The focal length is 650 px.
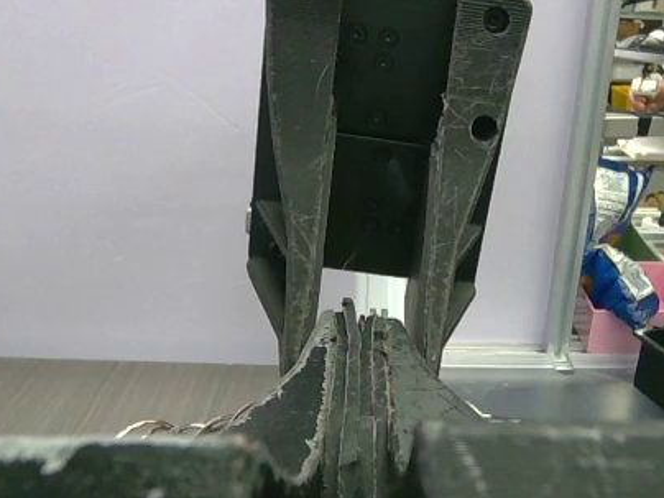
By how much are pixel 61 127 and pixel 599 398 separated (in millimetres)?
732

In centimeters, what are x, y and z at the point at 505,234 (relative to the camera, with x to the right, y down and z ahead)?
(22.5, -1.9, 82.4)

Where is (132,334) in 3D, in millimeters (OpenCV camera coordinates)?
(-271, 117, 901)

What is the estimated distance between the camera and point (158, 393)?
0.820 meters

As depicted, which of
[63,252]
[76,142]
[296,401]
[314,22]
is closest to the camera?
[296,401]

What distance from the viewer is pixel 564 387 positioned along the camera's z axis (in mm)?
791

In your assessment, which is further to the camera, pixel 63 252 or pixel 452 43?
pixel 63 252

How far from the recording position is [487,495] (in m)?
0.034

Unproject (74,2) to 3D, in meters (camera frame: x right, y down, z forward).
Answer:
(-0.288, -0.277, 0.744)

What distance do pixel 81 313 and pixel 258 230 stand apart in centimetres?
74.8

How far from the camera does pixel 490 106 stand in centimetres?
18.2

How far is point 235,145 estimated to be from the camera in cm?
79.2

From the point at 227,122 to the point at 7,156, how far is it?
10.99 inches

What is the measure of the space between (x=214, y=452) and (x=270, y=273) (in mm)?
181

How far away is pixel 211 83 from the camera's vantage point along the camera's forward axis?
767 millimetres

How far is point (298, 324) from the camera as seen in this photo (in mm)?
160

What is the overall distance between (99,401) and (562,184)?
63.3 centimetres

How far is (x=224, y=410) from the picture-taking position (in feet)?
2.563

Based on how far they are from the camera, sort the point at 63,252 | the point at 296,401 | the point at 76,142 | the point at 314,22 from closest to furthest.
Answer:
the point at 296,401 < the point at 314,22 < the point at 76,142 < the point at 63,252

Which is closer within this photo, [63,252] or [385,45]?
[385,45]

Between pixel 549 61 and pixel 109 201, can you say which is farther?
pixel 109 201

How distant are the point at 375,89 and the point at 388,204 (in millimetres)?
38

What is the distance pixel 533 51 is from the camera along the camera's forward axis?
29.07 inches
